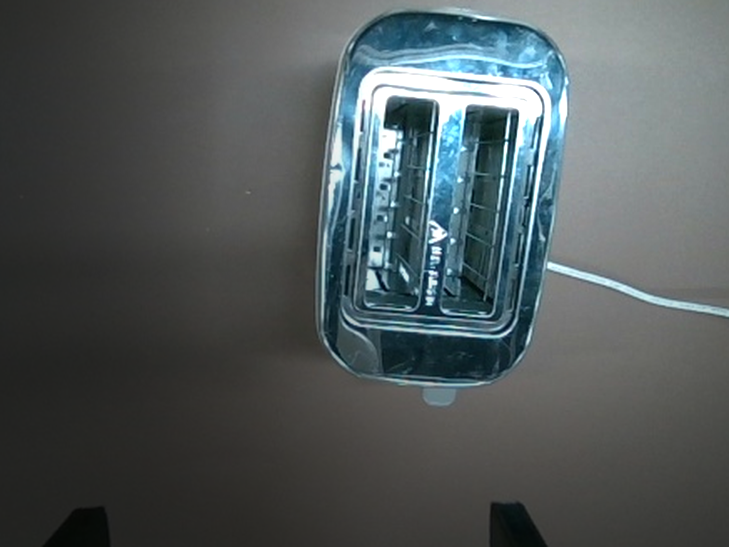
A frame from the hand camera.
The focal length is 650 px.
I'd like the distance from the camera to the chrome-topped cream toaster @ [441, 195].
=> 0.426 metres
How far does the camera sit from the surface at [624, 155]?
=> 0.612 metres
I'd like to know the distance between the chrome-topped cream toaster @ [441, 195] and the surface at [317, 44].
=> 0.237 metres
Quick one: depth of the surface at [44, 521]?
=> 0.643 metres
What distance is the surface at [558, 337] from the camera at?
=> 0.639 metres
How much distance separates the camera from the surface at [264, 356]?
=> 0.627 metres
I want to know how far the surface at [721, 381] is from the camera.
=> 0.656 metres
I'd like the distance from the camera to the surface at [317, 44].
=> 0.579 metres
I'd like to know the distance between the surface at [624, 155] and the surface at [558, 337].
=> 0.183 metres
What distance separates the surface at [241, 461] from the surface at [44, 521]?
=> 0.214 metres
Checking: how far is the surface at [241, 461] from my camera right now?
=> 0.644 metres
